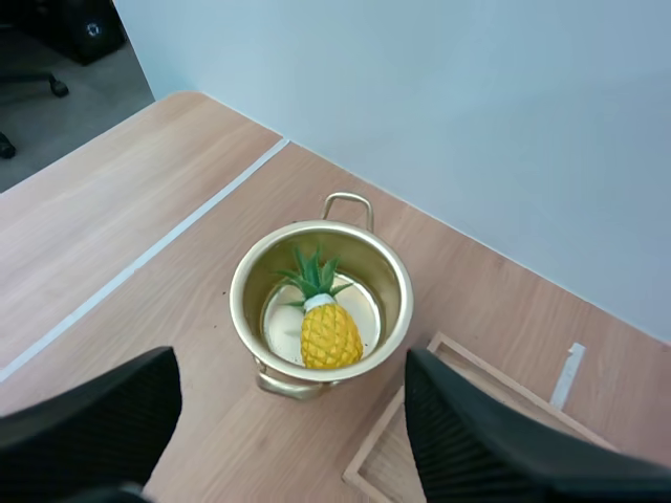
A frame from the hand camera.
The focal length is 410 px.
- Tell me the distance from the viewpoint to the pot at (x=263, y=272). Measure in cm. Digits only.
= 40.9
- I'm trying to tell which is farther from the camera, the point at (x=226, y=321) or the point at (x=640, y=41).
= point at (x=226, y=321)
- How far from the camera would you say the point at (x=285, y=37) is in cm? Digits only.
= 46.1
